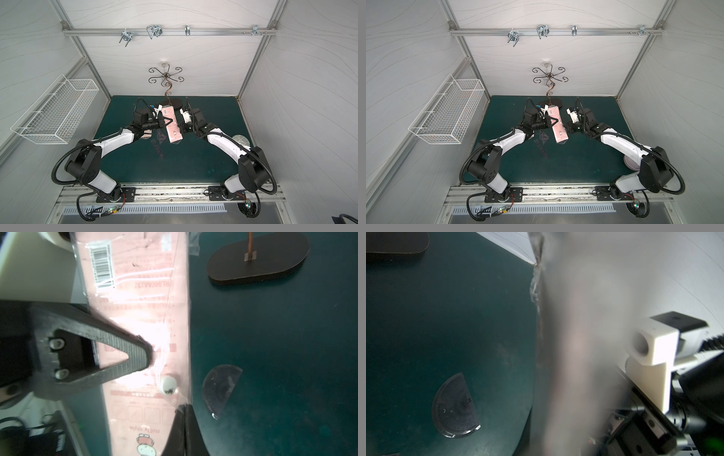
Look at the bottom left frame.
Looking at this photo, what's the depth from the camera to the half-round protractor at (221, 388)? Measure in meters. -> about 0.249 m
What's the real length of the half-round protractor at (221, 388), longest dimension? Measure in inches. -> about 3.7 in
